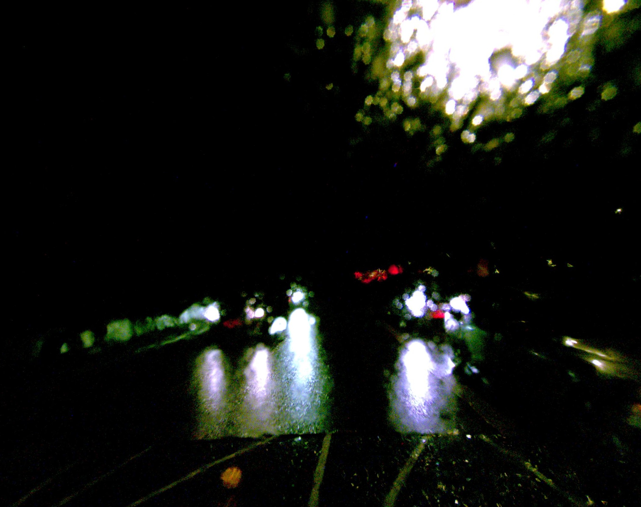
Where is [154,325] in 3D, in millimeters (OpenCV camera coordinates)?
(-5322, 2329, 9444)

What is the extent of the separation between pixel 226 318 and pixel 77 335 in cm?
327

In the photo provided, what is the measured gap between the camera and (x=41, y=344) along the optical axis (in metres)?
5.92

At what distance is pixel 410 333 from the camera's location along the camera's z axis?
8.93 meters

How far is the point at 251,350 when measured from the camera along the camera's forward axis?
7.54 m

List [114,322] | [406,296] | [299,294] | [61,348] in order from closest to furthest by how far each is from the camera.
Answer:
[61,348] < [114,322] < [406,296] < [299,294]

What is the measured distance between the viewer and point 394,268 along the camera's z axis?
101 ft

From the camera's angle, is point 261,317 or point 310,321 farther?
point 310,321

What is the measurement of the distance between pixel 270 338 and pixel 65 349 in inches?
188

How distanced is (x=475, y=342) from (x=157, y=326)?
30.8 feet

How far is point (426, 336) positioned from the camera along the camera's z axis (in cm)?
830

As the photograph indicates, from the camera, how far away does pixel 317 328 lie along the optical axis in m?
10.8

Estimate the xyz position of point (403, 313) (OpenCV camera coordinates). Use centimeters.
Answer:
(254, 183, 879)

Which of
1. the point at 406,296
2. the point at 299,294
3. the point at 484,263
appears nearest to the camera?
the point at 406,296

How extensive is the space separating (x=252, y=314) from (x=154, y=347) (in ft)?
8.69

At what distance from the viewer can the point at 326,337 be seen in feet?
29.6

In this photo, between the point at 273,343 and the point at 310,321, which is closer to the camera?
the point at 273,343

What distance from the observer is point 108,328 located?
7576 millimetres

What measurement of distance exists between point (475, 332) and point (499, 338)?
28.6 inches

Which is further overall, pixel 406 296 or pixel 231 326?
pixel 406 296

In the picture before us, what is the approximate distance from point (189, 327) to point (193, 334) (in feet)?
4.21

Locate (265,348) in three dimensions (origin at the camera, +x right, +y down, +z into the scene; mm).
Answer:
(-1454, 2508, 7663)

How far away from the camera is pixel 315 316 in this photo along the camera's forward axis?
46.9 ft
